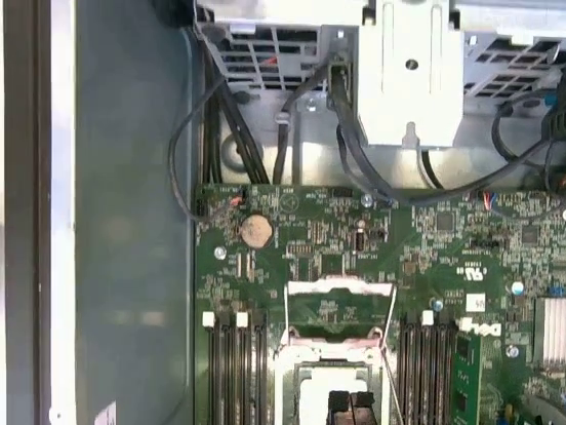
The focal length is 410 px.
**Question:** I need the width of the round coin battery at column 254, row 229. Give it in cm.
**Answer:** 2.1

**Question:** how far away is the chip at column 313, row 394 from the camera in this shot
Give it in cm.
**Answer:** 26.0

**Question:** The metal cover at column 338, row 282 from the green board at column 461, row 236, distance (cm)?
**Answer:** 8.7

